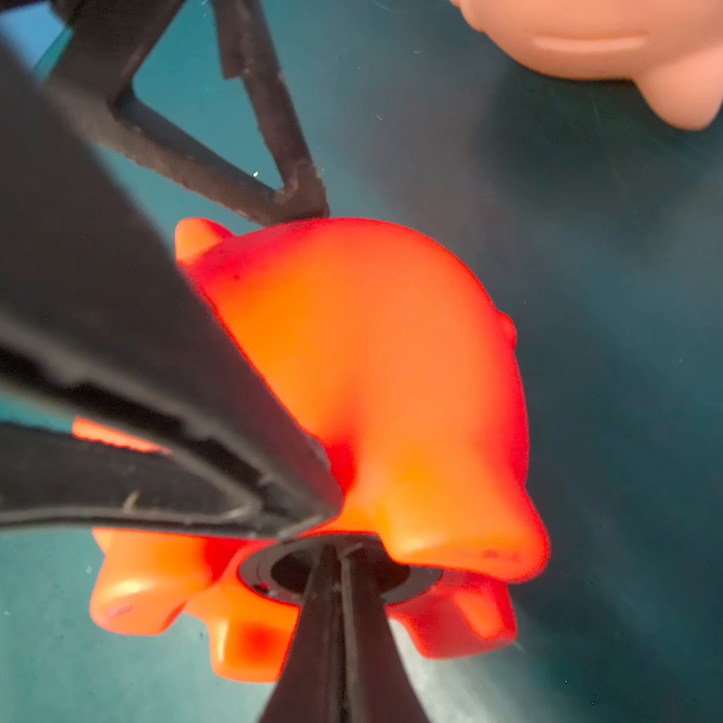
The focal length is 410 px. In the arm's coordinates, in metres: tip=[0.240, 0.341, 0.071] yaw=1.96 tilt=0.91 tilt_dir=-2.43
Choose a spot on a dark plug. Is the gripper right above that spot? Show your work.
Dark plug: at (273, 573)
Going straight down, the gripper lands at: (393, 557)
Offset right in the image ≈ -0.010 m
Offset up in the image ≈ 0.002 m
Image right, in the arm's axes = (cos(yaw), sin(yaw)) = (cos(1.96), sin(1.96)) = (-0.379, 0.925)
Image up, in the arm's axes = (-sin(yaw), cos(yaw)) = (-0.925, -0.379)
Move = offset right * image right + offset up * image up = -0.010 * (-0.379, 0.925) + 0.002 * (-0.925, -0.379) = (0.002, -0.010) m
New position = tip + move = (0.240, 0.341) + (0.002, -0.010) = (0.242, 0.331) m
Length of the move = sqrt(0.002^2 + (-0.010)^2) = 0.010 m
Lined up (within 0.02 m)? 0.010 < 0.02, so yes
